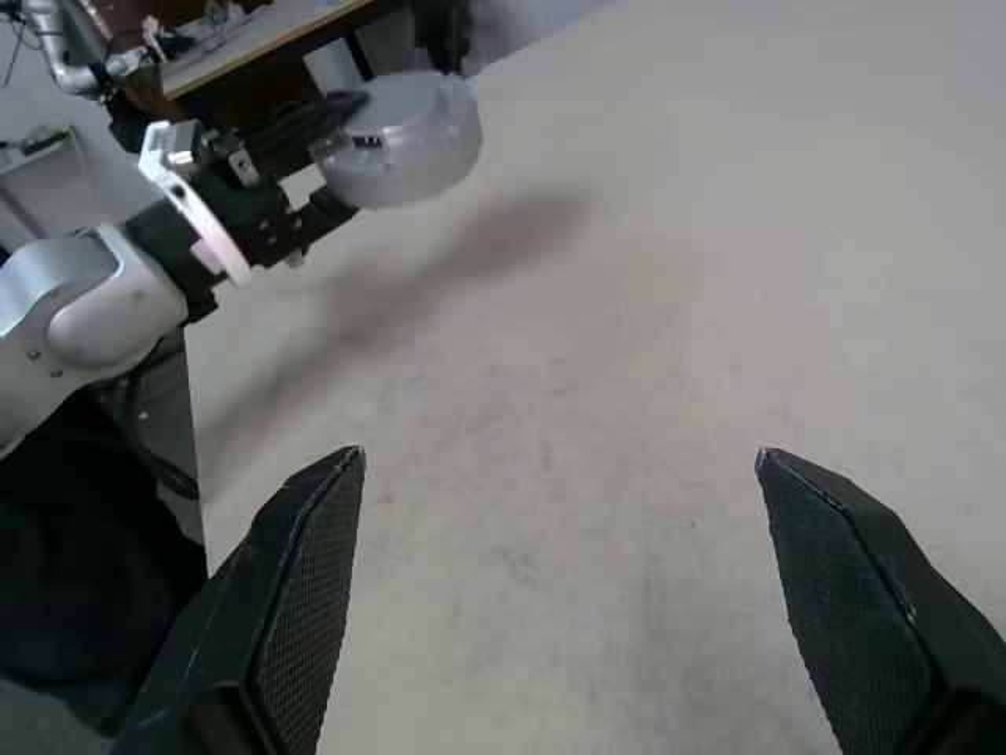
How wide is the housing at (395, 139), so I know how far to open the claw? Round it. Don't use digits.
Eight centimetres
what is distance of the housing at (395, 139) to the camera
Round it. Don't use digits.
Twenty-seven centimetres
